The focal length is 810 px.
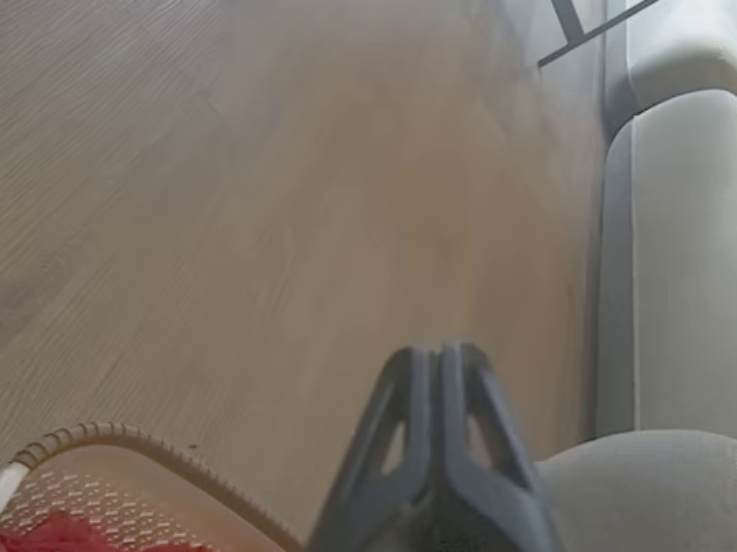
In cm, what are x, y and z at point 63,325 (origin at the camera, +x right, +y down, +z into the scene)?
(-22.1, 3.5, 61.5)

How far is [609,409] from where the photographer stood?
1.17 m

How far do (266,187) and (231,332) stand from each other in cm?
18.4

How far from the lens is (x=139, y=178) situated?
0.72m

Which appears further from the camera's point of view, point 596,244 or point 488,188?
point 596,244

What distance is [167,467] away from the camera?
0.45 m

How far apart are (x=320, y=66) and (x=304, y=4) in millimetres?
98

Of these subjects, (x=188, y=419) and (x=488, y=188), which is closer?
(x=188, y=419)

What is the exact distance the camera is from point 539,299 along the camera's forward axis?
1.25 meters

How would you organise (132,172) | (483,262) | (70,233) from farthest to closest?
(483,262) → (132,172) → (70,233)

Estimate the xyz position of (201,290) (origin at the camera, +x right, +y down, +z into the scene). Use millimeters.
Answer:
(-145, 12, 729)

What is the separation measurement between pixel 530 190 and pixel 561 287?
0.18 m

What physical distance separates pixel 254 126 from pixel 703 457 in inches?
21.88

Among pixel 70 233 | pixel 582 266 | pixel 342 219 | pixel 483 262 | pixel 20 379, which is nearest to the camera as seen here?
pixel 20 379

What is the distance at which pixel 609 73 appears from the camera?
1975 millimetres

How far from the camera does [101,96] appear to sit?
2.390 ft

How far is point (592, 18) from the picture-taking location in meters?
2.15

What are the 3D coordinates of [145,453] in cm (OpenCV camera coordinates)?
(-11.8, 9.4, 44.5)

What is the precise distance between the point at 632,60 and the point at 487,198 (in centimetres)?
88.6

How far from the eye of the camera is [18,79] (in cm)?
67.1

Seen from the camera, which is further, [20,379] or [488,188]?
[488,188]

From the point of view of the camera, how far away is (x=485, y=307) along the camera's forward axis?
1099 mm

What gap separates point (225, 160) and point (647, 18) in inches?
61.47
